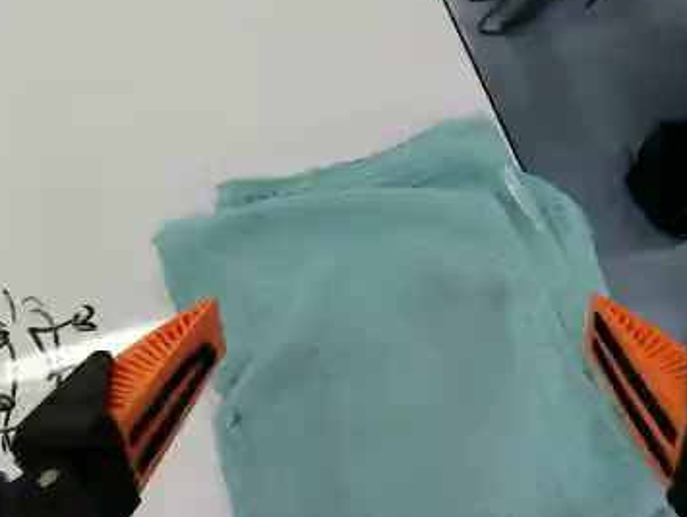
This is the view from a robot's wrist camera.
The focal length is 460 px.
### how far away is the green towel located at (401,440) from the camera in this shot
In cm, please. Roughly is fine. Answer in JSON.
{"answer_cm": 22}

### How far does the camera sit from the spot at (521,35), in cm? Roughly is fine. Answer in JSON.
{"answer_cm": 116}

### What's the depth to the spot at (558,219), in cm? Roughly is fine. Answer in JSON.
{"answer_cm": 23}

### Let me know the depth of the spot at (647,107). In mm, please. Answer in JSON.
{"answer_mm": 1065}

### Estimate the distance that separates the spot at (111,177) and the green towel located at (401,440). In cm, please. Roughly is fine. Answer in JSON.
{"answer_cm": 22}

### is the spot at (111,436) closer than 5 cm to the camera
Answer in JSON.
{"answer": false}

